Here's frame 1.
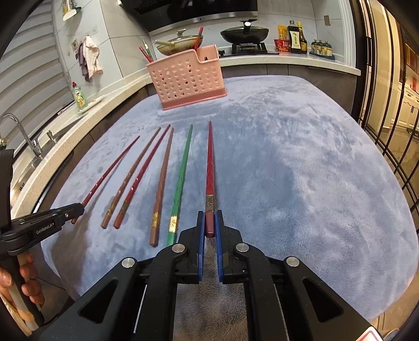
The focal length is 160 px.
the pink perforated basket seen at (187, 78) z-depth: 35.4 cm
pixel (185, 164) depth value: 22.7 cm
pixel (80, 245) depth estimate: 16.3 cm
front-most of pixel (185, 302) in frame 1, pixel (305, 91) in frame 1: pixel (185, 302) in frame 1
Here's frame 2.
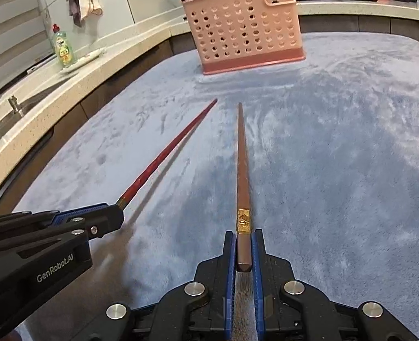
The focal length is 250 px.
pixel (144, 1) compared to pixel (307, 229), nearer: pixel (307, 229)
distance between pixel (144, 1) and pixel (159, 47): 33.0 cm
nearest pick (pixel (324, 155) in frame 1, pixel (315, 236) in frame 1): pixel (315, 236) in frame 1
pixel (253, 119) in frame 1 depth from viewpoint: 27.5 cm
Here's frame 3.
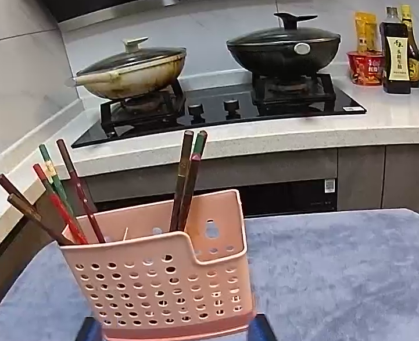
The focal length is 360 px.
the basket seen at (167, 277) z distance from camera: 33.9 cm
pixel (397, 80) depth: 97.8 cm
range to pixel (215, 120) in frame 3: 90.6 cm
